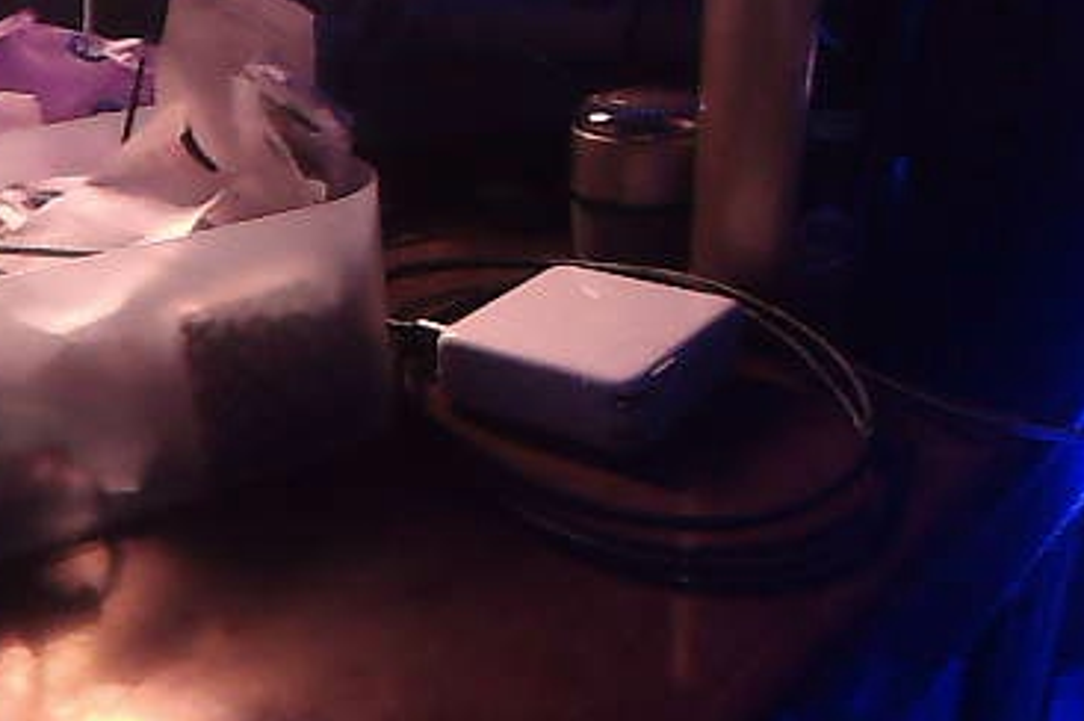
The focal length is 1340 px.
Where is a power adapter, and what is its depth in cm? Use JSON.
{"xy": [589, 356], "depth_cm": 43.1}
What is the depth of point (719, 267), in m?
0.502
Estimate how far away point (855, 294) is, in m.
0.488
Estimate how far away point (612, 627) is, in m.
0.351
